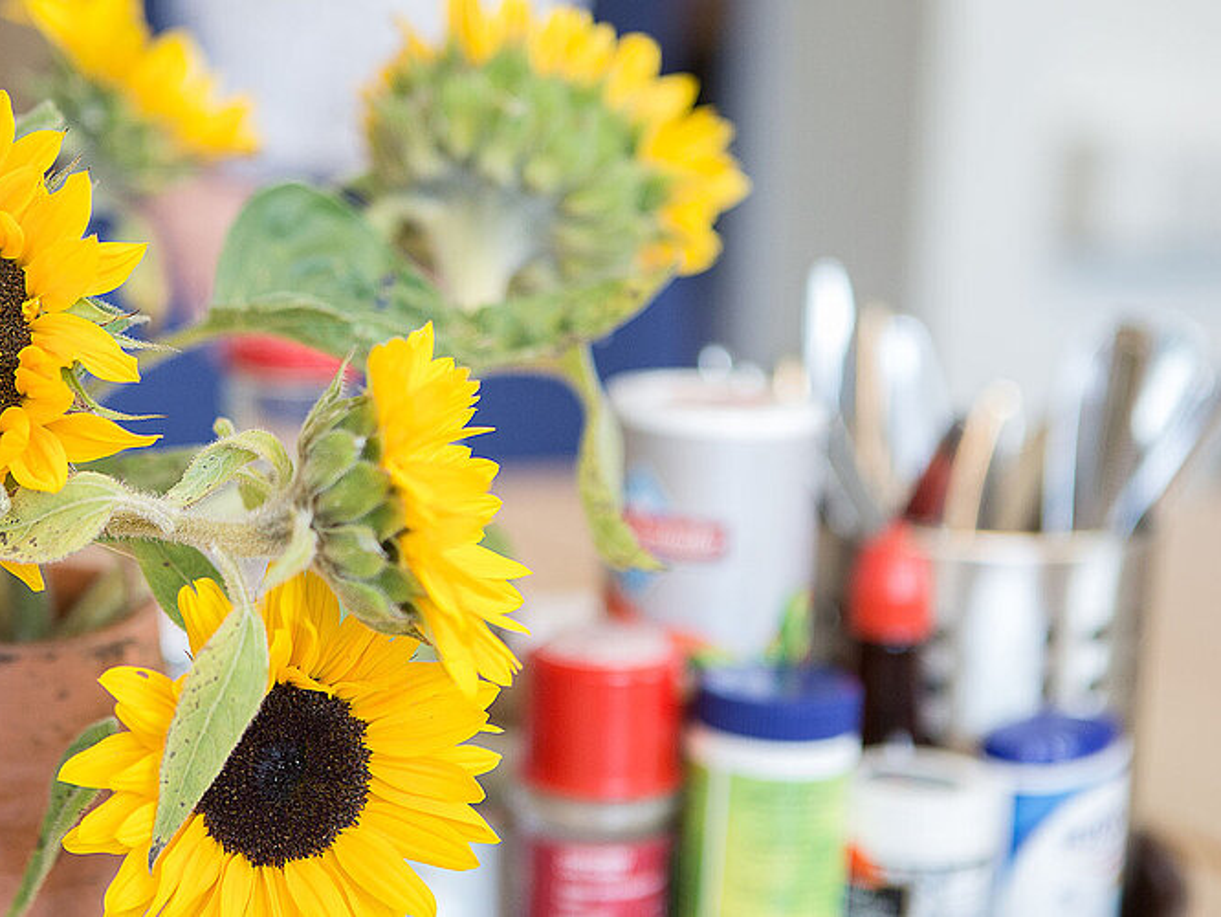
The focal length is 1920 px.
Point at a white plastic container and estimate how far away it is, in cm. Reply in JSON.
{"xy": [719, 505], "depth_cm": 72.2}
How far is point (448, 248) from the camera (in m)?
0.65
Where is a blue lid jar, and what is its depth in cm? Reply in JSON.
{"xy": [780, 703], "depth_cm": 64.1}
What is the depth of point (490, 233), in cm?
64.4
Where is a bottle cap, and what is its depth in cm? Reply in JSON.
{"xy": [605, 714], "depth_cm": 66.2}
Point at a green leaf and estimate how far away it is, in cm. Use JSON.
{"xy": [387, 294], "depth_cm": 54.8}
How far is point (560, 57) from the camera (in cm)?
63.4
